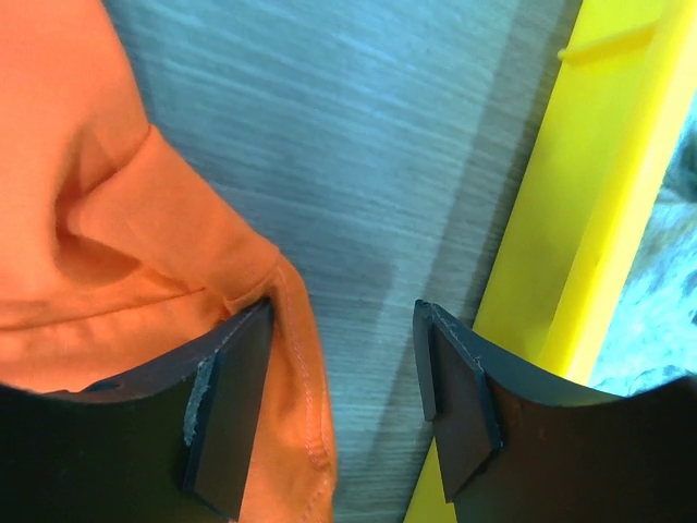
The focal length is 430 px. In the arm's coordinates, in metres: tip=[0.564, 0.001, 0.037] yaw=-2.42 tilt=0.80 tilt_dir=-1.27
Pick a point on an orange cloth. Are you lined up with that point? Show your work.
Orange cloth: at (126, 258)
Spot straight below the gripper: (327, 302)
Error right in the picture ~ -0.067 m
Error up in the picture ~ 0.021 m
Picture right, in the arm's axes = (cos(yaw), sin(yaw)) = (cos(-2.42), sin(-2.42)) = (-0.751, -0.661)
Picture up, in the arm's axes = (-sin(yaw), cos(yaw)) = (0.661, -0.751)
Move = error right * picture right + error up * picture up = -0.067 * (-0.751, -0.661) + 0.021 * (0.661, -0.751) = (0.064, 0.029) m
Goal = tip + move = (0.564, 0.001) + (0.064, 0.029) = (0.628, 0.030) m
Length of the move = sqrt(0.064**2 + 0.029**2) = 0.070 m
Lined up (within 0.02 m)? 0.070 >= 0.02, so no
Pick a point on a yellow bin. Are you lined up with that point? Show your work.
Yellow bin: at (623, 93)
Spot straight below the gripper: (327, 302)
Error right in the picture ~ 0.090 m
Error up in the picture ~ 0.075 m
Picture right, in the arm's axes = (cos(yaw), sin(yaw)) = (cos(-2.42), sin(-2.42)) = (-0.751, -0.661)
Picture up, in the arm's axes = (-sin(yaw), cos(yaw)) = (0.661, -0.751)
Move = error right * picture right + error up * picture up = 0.090 * (-0.751, -0.661) + 0.075 * (0.661, -0.751) = (-0.018, -0.116) m
Goal = tip + move = (0.564, 0.001) + (-0.018, -0.116) = (0.546, -0.115) m
Length of the move = sqrt((-0.018)**2 + (-0.116)**2) = 0.117 m
Lined up (within 0.02 m)? 0.117 >= 0.02, so no
